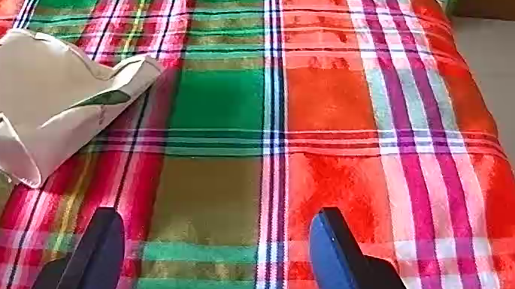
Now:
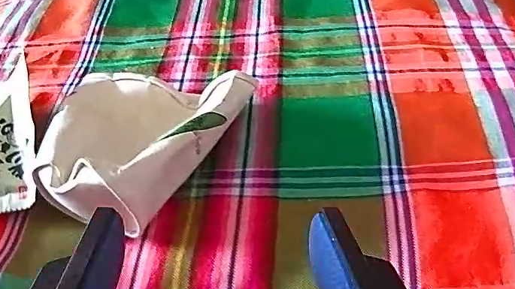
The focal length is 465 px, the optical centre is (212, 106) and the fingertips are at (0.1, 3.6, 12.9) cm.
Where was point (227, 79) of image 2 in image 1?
[138, 61]
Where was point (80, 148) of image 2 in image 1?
out of view
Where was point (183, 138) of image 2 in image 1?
[92, 109]
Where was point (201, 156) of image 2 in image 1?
[105, 124]
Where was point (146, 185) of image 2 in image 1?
[55, 144]
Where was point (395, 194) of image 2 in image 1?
[274, 156]
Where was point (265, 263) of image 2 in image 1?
[144, 210]
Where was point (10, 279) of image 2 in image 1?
out of view
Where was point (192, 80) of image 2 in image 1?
[105, 53]
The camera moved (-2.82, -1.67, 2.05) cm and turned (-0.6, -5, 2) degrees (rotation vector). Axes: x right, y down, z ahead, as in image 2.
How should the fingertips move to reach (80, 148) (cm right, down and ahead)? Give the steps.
In image 1: out of view, so can't triangulate
Depth ≈ 17.4 cm
Right of the camera ≈ -5.1 cm
Down from the camera ≈ 1.6 cm
Offset = (right, down, depth) − fingertips = (-5.1, 1.6, 17.4) − (0.1, 3.6, 12.9) = (-5.2, -2.0, 4.5) cm
If I closed now, would that point be between the fingertips? no
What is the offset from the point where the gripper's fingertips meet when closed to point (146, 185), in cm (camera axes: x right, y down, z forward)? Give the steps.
In image 1: (55, 144)
Lens distortion: too large to triangulate
Depth ≈ 16.7 cm
Right of the camera = (x − centre x) × depth ÷ focal length = (146 − 212) × 16.7 ÷ 465 = -2.4 cm
Down from the camera = (y − centre y) × depth ÷ focal length = (185 − 106) × 16.7 ÷ 465 = 2.8 cm
Offset = (right, down, depth) − fingertips = (-2.4, 2.8, 16.7) − (0.1, 3.6, 12.9) = (-2.5, -0.8, 3.8) cm
If I closed now, would that point be between the fingertips? no
